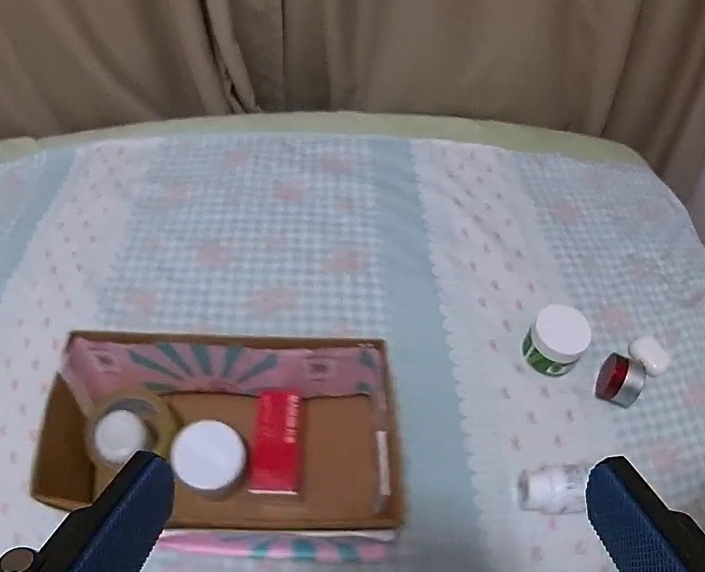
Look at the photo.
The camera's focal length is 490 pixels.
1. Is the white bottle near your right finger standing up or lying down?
It is lying on its side.
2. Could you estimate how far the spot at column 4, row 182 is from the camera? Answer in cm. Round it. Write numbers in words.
seventy-three centimetres
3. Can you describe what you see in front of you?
I see a bed with a pastel patterned cover, on which an open cardboard box holds a roll of tape, white-topped containers and a red box, while a few more small containers lie to the right, with brown curtains behind and my two gripper fingers at the bottom.
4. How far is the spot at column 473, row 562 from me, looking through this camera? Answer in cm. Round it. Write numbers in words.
thirty-eight centimetres
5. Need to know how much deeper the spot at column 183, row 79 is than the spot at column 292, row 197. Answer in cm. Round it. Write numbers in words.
seventeen centimetres
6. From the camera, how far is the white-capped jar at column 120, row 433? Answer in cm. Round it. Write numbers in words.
forty-one centimetres
